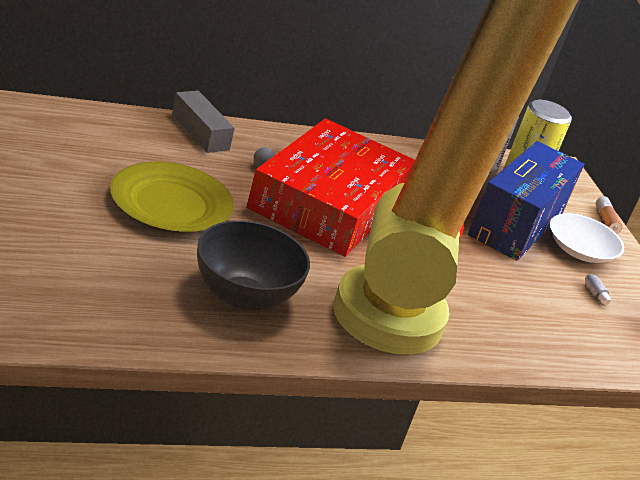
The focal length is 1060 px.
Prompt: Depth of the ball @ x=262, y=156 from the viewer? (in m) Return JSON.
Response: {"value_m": 1.44}

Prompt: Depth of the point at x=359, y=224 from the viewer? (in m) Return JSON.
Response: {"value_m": 1.32}

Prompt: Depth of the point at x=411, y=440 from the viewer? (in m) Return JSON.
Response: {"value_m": 2.40}

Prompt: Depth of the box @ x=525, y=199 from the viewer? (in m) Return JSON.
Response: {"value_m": 1.38}

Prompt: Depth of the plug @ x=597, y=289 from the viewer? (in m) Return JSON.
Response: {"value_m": 1.38}

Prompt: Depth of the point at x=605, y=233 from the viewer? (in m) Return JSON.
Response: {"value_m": 1.51}

